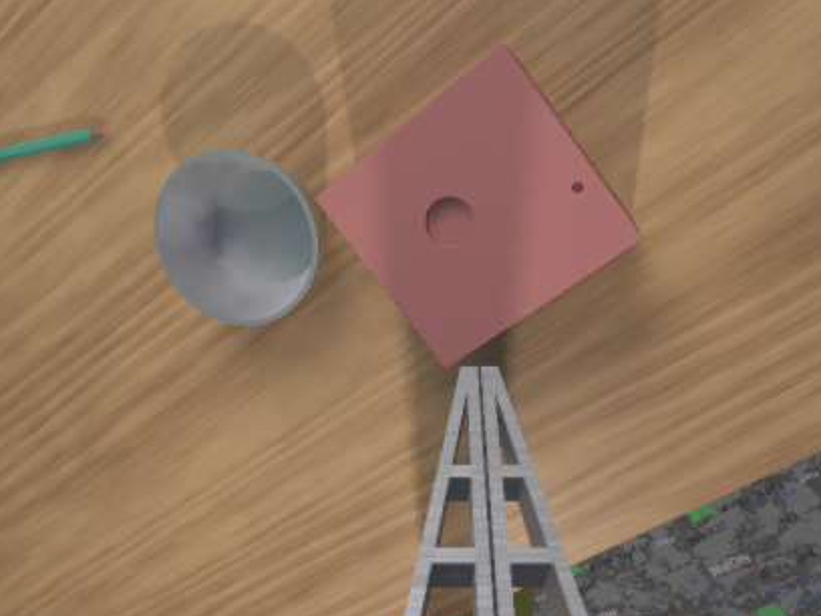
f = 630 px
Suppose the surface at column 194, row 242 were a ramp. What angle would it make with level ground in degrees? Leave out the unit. 72
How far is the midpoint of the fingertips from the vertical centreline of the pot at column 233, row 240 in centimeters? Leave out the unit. 19.0
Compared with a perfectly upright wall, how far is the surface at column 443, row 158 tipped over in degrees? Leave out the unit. 90
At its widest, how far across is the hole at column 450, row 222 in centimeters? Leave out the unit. 2.8
